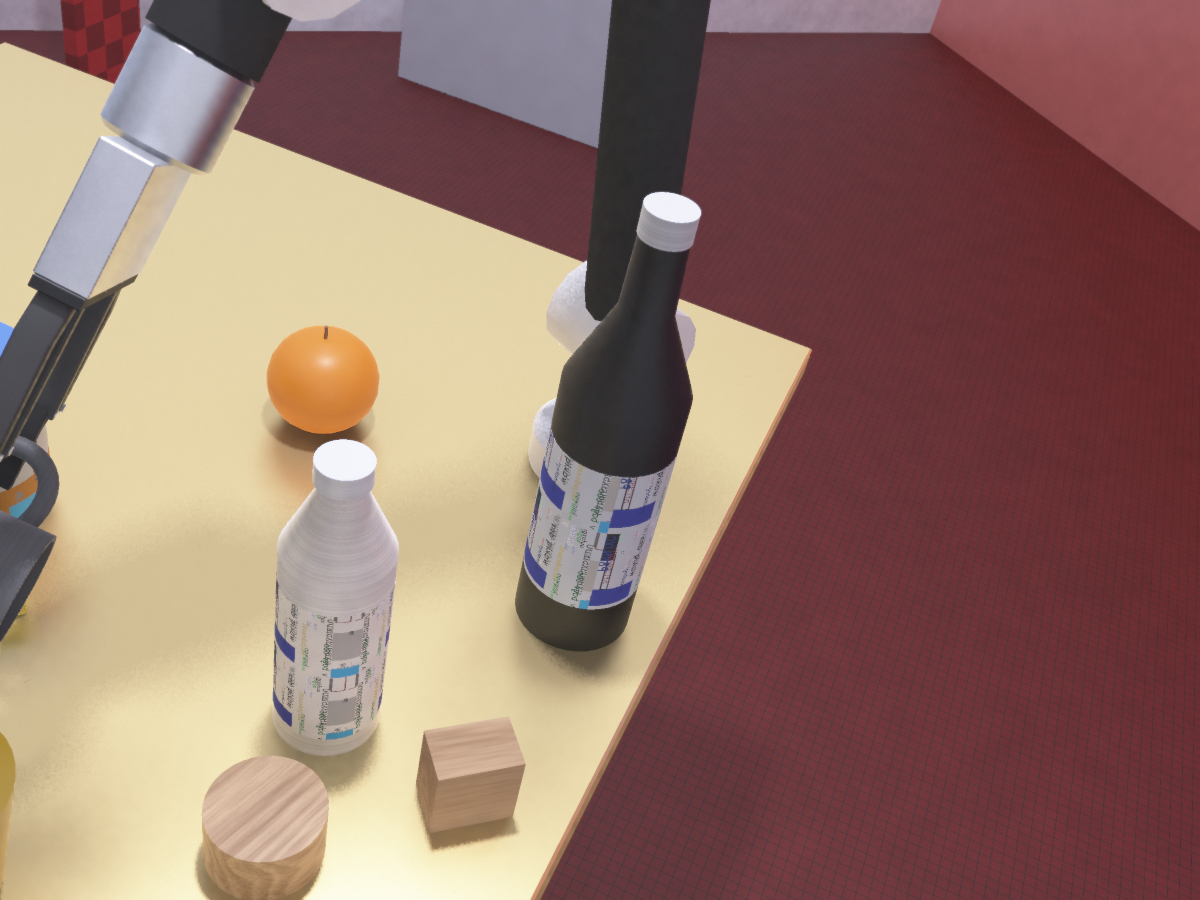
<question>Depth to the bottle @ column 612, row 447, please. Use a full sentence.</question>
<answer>The camera is separated from the bottle @ column 612, row 447 by 0.689 m.</answer>
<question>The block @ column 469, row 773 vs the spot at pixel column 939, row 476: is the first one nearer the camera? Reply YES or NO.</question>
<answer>YES.</answer>
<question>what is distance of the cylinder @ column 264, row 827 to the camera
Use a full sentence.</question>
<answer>The depth of the cylinder @ column 264, row 827 is 0.624 m.</answer>
